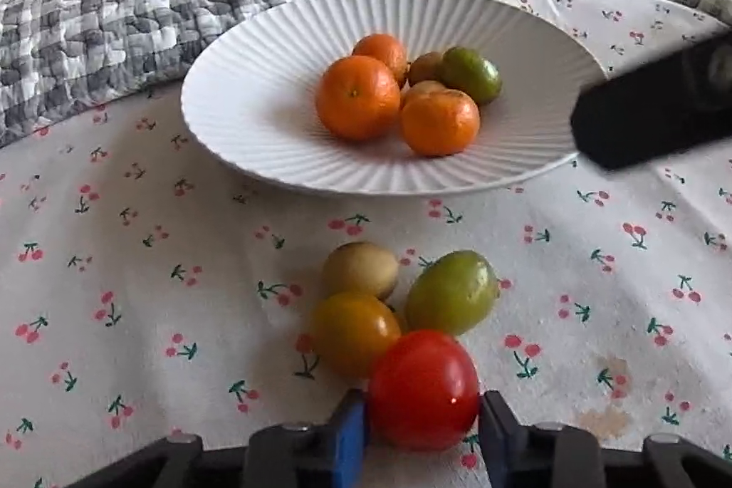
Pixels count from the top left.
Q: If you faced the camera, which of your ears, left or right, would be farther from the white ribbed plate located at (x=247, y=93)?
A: left
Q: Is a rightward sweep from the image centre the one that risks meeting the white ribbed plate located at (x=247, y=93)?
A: no
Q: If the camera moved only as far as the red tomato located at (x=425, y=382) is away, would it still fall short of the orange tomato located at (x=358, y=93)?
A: yes
